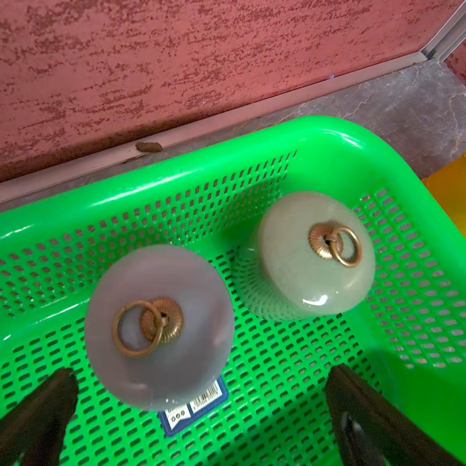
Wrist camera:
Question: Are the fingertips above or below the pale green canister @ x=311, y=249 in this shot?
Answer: Below

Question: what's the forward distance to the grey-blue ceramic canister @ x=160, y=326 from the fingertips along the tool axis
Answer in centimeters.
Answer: ~3.3 cm

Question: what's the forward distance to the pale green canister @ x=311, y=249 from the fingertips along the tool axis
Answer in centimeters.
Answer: ~7.6 cm

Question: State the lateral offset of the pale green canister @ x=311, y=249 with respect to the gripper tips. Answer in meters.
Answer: 0.067 m to the right

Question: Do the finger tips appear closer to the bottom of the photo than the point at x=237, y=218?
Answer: Yes

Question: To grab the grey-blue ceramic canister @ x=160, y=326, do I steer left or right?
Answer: Left

